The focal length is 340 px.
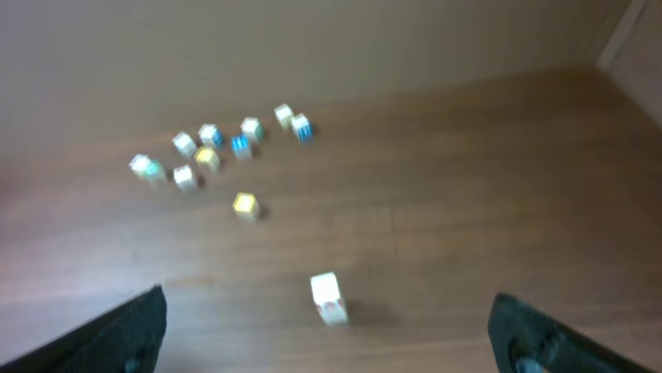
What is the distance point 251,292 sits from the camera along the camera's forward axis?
0.504 m

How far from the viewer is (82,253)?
0.600m

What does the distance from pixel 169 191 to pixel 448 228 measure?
1.718ft

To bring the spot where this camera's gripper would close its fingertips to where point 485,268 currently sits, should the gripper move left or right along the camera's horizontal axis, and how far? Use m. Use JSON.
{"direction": "right", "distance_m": 0.224}

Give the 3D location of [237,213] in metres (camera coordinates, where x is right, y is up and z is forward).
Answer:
(-0.162, -0.051, 0.600)

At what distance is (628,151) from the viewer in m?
0.557

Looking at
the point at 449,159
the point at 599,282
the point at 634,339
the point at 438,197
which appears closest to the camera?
the point at 634,339

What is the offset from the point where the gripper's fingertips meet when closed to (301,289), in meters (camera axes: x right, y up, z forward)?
(-0.039, -0.118, 0.401)

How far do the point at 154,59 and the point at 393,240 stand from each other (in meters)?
0.560

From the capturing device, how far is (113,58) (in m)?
0.636

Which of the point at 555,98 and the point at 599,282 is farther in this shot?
the point at 555,98

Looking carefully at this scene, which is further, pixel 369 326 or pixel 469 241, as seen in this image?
pixel 469 241

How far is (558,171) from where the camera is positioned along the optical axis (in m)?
0.553

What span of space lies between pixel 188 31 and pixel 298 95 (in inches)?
9.57

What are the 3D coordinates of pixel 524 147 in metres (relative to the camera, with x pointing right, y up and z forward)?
(0.351, 0.068, 0.594)

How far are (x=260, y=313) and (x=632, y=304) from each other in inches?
19.15

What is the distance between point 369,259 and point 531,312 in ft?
1.438

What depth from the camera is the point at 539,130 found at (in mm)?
615

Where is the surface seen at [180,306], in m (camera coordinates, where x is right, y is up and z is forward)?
(-0.225, -0.184, 0.509)

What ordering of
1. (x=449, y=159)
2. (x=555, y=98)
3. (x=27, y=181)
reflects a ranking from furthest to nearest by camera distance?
1. (x=27, y=181)
2. (x=555, y=98)
3. (x=449, y=159)

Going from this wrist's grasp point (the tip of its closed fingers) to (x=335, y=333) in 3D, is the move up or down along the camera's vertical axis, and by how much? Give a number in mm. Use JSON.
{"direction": "down", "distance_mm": 163}

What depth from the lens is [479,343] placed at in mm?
417

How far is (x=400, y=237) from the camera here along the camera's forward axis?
522mm

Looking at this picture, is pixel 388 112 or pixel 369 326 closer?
pixel 369 326

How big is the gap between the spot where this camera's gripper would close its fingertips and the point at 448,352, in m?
0.395

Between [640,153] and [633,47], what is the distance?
9.23 inches

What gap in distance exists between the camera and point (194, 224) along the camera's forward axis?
600 millimetres
